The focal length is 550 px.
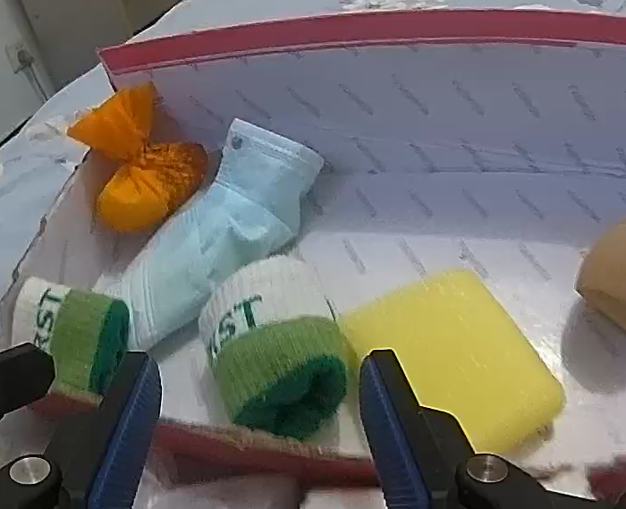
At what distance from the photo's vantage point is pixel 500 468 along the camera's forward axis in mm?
79

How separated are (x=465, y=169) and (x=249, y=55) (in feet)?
0.394

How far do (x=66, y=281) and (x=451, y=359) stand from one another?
17.9 cm

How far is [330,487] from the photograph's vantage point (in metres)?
0.150

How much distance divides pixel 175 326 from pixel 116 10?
4.209ft

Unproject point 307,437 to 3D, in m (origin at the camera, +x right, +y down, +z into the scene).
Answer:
(-0.001, 0.065, 0.187)

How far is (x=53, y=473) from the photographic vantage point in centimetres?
7.3

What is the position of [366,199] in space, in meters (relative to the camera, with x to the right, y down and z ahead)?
(0.026, -0.027, 0.271)

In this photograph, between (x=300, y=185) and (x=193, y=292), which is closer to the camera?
(x=193, y=292)

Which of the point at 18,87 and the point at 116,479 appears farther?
the point at 18,87

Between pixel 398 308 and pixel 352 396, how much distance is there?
0.117 feet

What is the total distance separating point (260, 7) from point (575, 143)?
38.1cm

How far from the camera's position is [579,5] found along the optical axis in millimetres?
401

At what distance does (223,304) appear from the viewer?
192 mm

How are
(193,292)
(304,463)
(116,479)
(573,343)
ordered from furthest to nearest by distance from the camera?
(193,292) → (573,343) → (304,463) → (116,479)

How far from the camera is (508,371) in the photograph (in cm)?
17.2

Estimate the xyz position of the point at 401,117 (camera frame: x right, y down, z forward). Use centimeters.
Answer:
(4.3, -6.5, 25.6)

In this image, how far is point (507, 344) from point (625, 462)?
0.216 feet

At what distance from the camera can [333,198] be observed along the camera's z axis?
0.905ft

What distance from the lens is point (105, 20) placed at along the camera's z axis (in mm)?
1273

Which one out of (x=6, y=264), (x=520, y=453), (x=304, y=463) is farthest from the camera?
(x=6, y=264)

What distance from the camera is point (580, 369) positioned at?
18.5cm

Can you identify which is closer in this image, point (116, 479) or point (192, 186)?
point (116, 479)
